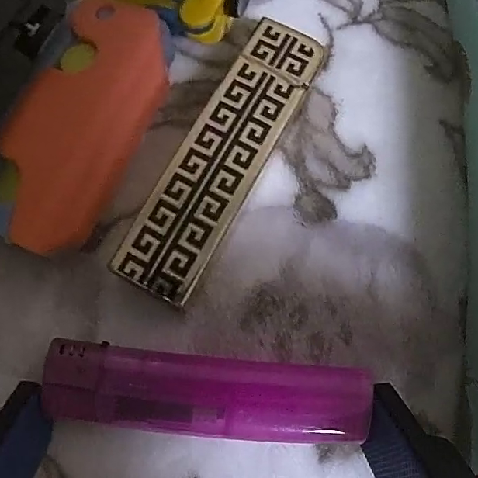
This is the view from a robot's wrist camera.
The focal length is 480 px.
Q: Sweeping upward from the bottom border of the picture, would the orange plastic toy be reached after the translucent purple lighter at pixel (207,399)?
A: Yes
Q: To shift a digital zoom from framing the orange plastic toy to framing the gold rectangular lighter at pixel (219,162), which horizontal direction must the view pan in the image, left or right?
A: Right
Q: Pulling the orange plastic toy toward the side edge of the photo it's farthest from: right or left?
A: Right
